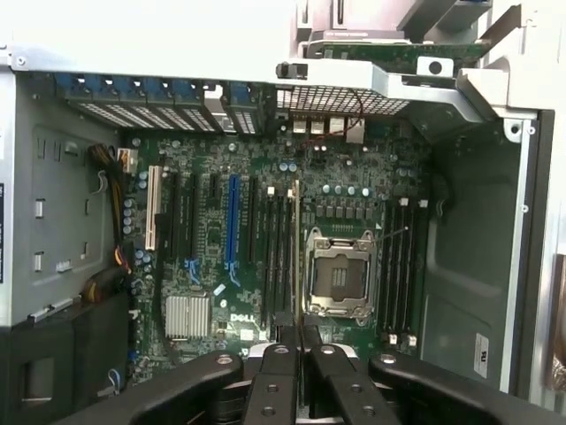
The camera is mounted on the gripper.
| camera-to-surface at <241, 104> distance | 257 mm |
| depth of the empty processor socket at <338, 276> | 369 mm |
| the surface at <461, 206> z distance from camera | 315 mm |
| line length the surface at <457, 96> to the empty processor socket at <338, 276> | 207 mm |
